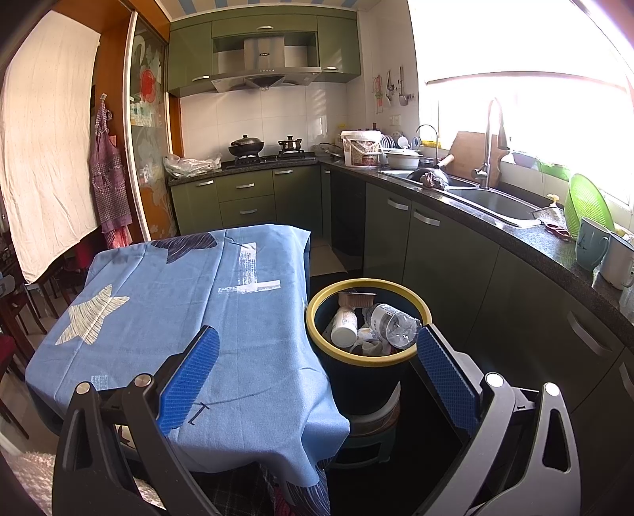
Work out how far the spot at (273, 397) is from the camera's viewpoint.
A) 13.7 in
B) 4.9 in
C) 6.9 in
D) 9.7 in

D)

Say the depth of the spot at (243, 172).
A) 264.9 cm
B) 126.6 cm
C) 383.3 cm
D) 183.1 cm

D)

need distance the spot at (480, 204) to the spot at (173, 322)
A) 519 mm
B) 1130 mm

B)

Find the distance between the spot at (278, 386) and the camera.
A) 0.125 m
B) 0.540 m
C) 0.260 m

C)

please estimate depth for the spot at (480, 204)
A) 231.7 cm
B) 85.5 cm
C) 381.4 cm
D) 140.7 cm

B)

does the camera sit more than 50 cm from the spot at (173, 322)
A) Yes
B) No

B)

